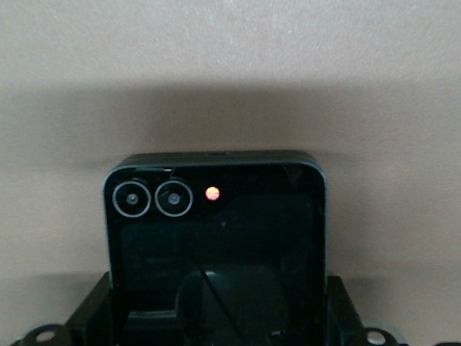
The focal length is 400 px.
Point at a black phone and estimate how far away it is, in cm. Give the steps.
Pixel: (216, 234)
Edges: (111, 266), (324, 266)
Apparent size = 324 − 111 = 213 px
Actual size ≈ 6.9 cm
Depth = focal length × actual size / apparent size = 400 × 6.9 / 213 = 13.0 cm
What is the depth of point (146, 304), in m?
0.13
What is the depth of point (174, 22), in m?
0.13
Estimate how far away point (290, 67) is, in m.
0.13
